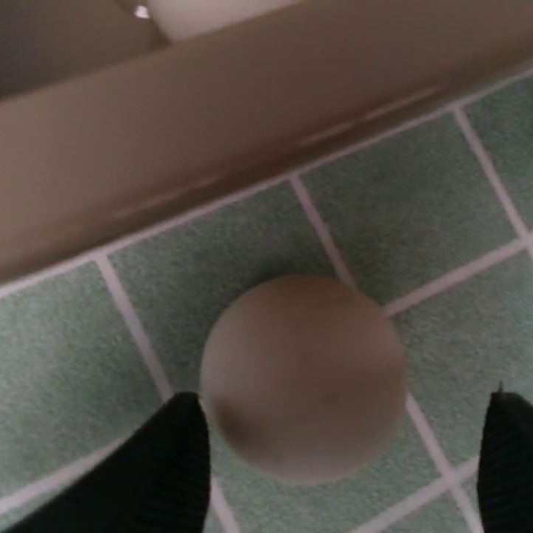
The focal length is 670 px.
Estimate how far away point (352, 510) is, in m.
0.146
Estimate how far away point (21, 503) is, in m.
0.133
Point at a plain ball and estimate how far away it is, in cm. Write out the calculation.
Pixel: (303, 380)
Endpoints: (242, 296), (369, 461)
Span in the image = sqrt((369 - 242)^2 + (461 - 296)^2) = 208 px
Actual span: about 3.9 cm
Depth = focal length * actual span / span in the image = 670 * 3.9 / 208 = 12.6 cm
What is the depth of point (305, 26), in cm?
6.6
